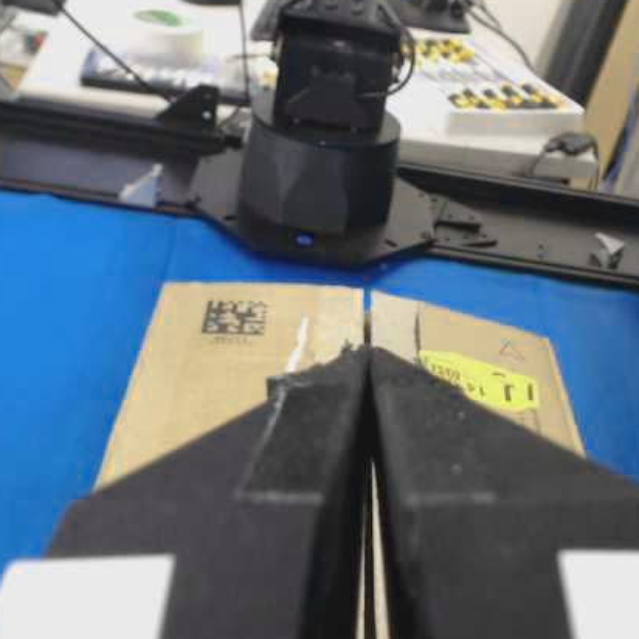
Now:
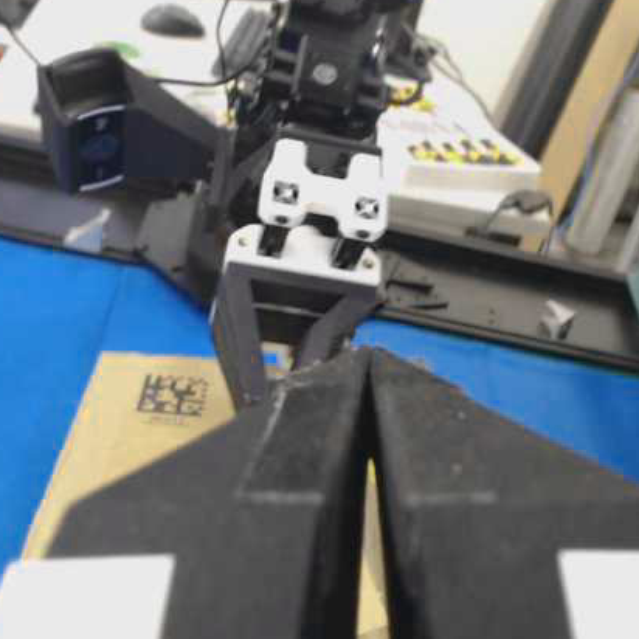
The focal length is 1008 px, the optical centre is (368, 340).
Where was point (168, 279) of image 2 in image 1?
[221, 226]
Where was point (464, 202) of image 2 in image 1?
[508, 146]
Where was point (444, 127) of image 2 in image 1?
[484, 76]
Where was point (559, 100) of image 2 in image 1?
[599, 50]
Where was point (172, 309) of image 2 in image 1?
[227, 256]
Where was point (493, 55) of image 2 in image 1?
[531, 9]
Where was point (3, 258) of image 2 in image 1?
[63, 215]
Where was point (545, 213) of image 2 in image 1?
[590, 154]
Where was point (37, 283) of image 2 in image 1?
[97, 236]
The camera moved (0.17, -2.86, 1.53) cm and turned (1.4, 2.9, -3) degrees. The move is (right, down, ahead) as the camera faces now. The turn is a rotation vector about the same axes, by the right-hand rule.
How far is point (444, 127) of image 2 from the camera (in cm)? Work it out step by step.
Match in image 1: (484, 76)
Lens distortion: small
Without the rotation = (484, 76) rotated by (-1.4, -2.9, 3) degrees = (445, 108)
Disparity in y = 108 - 127 = -19 px
Pixels from centre = 108 - 340 = -232 px
Depth = (focal length × move down - pixels from centre × move ahead) / disparity = (1008 × (-2.86) - (-232) × 1.53) / (-19) = (-2882.88 - (-354.96)) / (-19) = -2527.92 / (-19) = 133.0 cm
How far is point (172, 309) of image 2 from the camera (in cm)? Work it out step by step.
Match in image 1: (227, 256)
Lens distortion: small
Without the rotation = (227, 256) rotated by (-1.4, -2.9, 3) degrees = (179, 272)
Disparity in y = 272 - 309 = -37 px
Pixels from centre = 272 - 340 = -68 px
Depth = (focal length × move down - pixels from centre × move ahead) / disparity = (1008 × (-2.86) - (-68) × 1.53) / (-37) = (-2882.88 - (-104.04)) / (-37) = -2778.84 / (-37) = 75.1 cm
